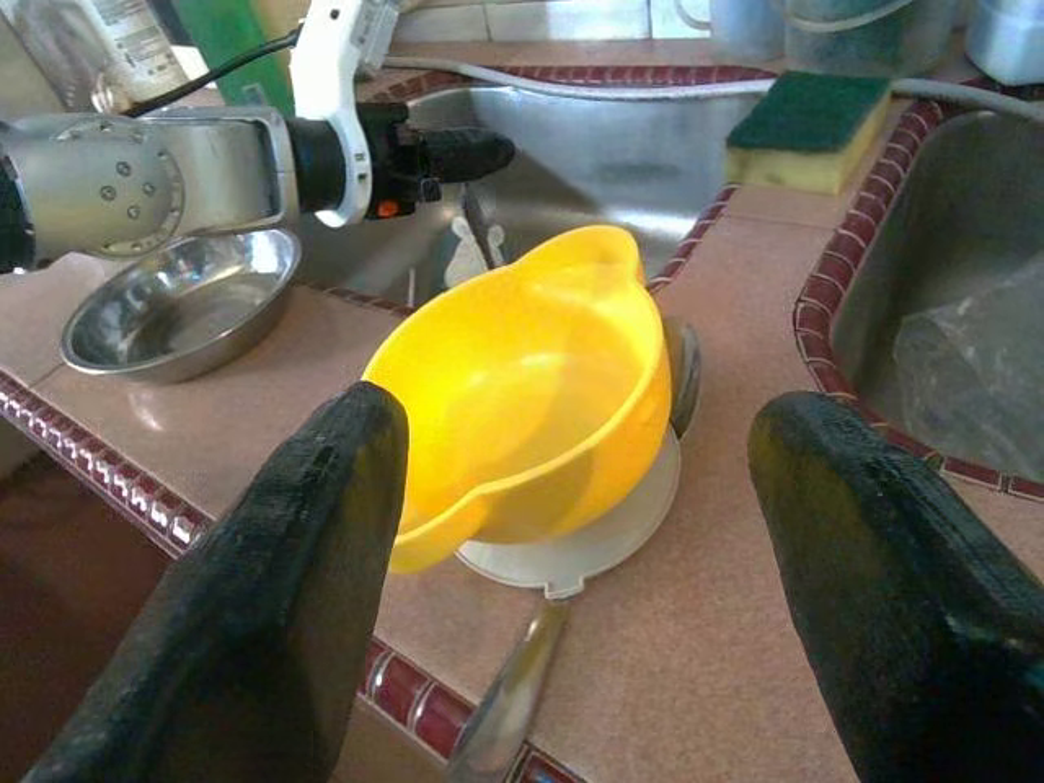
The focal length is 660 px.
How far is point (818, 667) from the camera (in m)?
0.080
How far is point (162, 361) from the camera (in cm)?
34.3
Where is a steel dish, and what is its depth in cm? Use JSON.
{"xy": [181, 302], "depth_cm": 44.1}
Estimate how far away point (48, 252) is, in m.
0.243
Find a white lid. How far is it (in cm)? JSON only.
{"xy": [617, 540], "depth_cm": 22.1}
